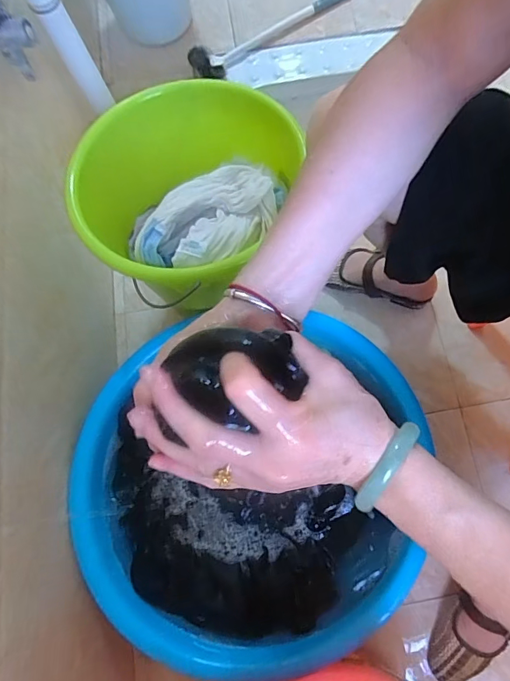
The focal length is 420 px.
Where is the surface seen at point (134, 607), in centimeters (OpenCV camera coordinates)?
(-14.7, 34.9, 54.4)

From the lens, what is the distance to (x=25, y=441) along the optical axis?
555mm

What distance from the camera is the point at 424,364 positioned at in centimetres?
73.8

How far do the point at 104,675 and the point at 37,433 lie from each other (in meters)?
0.342

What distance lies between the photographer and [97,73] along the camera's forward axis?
2.981 feet

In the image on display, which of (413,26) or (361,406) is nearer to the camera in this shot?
(361,406)

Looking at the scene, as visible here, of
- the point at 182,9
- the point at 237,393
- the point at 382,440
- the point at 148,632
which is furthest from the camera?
the point at 182,9

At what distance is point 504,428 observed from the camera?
682mm

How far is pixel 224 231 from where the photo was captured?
578mm

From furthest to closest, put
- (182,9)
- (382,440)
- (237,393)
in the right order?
(182,9) > (382,440) > (237,393)

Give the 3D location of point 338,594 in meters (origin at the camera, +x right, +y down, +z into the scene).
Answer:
(0.116, 0.341, 0.519)

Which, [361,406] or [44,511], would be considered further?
[44,511]

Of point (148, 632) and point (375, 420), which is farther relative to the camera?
point (148, 632)

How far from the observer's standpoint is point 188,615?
54.4cm

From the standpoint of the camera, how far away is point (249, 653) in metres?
0.506

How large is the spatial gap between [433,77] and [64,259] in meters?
0.639

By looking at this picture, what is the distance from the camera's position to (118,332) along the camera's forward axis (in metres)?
0.870

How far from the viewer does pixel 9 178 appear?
0.656 metres

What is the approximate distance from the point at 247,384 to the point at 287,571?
43.7cm

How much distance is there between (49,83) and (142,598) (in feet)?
2.734

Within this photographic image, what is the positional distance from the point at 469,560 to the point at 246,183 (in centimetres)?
53.2

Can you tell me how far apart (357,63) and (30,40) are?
739 millimetres

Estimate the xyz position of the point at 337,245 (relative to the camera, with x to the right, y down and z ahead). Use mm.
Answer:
(66, -68, 313)
